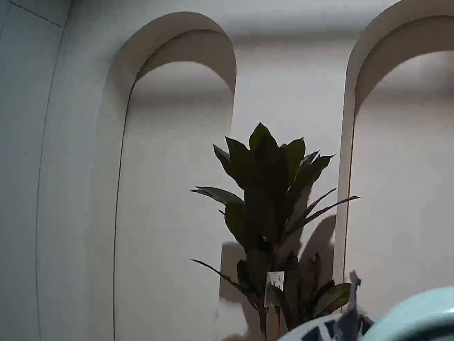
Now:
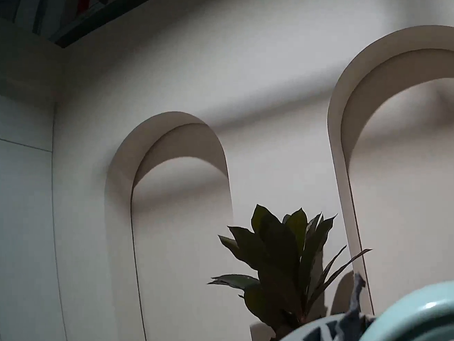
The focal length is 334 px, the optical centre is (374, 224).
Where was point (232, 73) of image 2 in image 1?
out of view
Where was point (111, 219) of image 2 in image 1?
[107, 107]
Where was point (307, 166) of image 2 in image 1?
[316, 102]
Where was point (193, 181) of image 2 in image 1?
[198, 89]
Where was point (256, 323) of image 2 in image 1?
[230, 241]
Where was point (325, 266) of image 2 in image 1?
[310, 204]
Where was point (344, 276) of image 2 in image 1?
[326, 218]
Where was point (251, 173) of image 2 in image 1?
[259, 94]
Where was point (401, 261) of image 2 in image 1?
[383, 219]
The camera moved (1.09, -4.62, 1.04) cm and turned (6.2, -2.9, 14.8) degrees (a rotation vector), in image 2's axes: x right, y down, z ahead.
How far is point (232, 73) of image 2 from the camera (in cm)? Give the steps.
In image 1: out of view, so can't triangulate
Depth ≈ 161.4 cm
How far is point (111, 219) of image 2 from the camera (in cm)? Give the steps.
In image 1: (107, 107)
Lens distortion: too large to triangulate
Depth ≈ 177.5 cm
